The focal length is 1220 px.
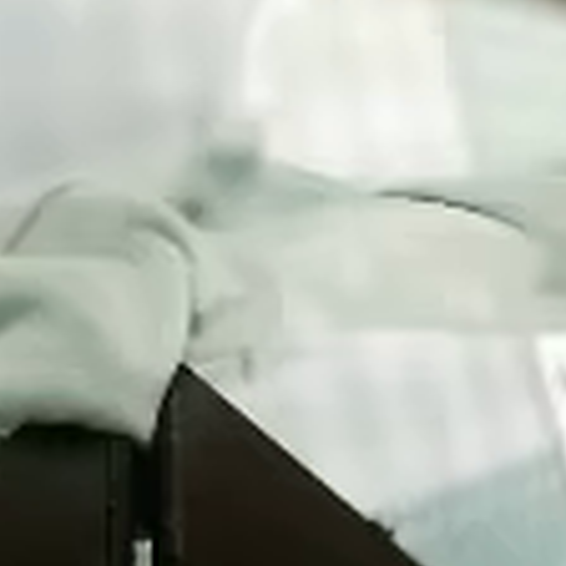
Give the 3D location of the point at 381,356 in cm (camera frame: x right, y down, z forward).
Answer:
(6.4, 4.8, 80.7)

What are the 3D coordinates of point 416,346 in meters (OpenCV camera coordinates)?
(0.090, 0.042, 0.837)

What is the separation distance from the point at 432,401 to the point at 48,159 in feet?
1.084

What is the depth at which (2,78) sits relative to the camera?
63.3 centimetres

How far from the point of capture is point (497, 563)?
2.734 ft

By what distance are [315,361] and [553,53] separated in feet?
1.674

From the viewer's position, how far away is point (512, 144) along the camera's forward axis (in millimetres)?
1019

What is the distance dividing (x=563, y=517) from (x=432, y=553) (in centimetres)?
16.4

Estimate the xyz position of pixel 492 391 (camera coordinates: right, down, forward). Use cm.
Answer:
(14.8, 7.7, 89.0)

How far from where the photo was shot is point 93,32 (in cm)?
69.4

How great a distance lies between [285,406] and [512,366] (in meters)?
0.259

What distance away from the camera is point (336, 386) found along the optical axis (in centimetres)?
76.7

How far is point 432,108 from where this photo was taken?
94.3 centimetres

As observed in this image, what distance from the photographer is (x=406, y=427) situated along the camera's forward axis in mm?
807

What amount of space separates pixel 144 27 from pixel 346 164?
18.4 cm

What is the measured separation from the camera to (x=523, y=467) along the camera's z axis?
891mm

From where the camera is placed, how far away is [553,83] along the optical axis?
111.2cm

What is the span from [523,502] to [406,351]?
146mm
